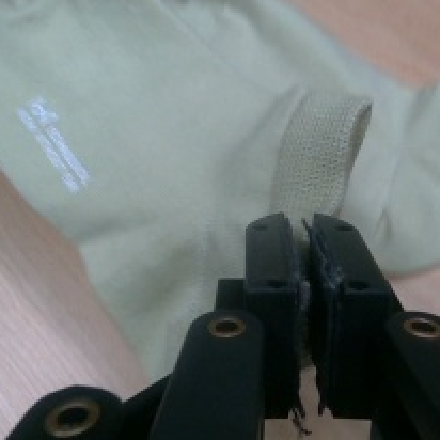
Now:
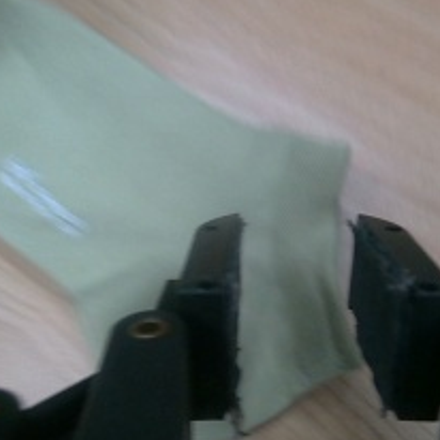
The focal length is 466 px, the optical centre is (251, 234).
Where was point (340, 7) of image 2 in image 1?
out of view
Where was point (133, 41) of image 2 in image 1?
[320, 19]
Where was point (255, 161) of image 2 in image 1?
[419, 106]
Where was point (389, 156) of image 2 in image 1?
out of view
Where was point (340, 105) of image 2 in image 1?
out of view
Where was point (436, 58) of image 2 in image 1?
out of view
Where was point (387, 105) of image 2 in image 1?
out of view
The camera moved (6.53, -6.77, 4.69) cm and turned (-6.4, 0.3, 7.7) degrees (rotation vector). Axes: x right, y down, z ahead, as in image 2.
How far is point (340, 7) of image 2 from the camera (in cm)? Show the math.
Same point in image 1: out of view, so can't triangulate
Depth: about 18.6 cm
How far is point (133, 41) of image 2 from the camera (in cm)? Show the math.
Same point in image 1: (320, 19)
Lens distortion: small
Corrected for the turn = (320, 19) rotated by (6.4, -0.3, -7.7) degrees = (287, -55)
Parallax in x = 287 - 133 = 154 px
Pixels from centre = 287 - 251 = 36 px
Depth = (focal length * move right - pixels from centre * move ahead) / parallax = (466 * 6.53 - 36 * 4.69) / 154 = (3042.98 - 168.84) / 154 = 2874.14 / 154 = 18.7 cm
